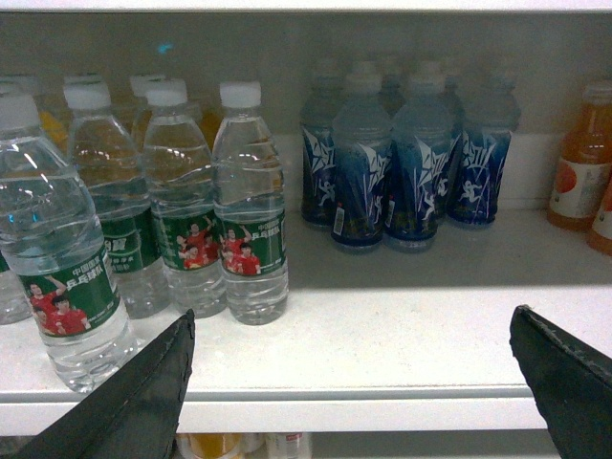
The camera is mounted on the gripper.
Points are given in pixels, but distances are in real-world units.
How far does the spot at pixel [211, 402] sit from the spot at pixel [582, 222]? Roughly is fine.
Somewhere around 0.54 m.
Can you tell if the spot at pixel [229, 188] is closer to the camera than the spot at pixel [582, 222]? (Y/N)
Y
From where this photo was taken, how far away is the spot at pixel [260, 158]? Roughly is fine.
Approximately 0.32 m.
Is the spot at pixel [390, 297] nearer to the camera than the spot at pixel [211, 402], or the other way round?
The spot at pixel [211, 402], by the look of it.
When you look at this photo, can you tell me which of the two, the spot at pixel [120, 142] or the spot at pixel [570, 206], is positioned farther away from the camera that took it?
It's the spot at pixel [570, 206].
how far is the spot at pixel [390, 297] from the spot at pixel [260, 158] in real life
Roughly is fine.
~0.21 m
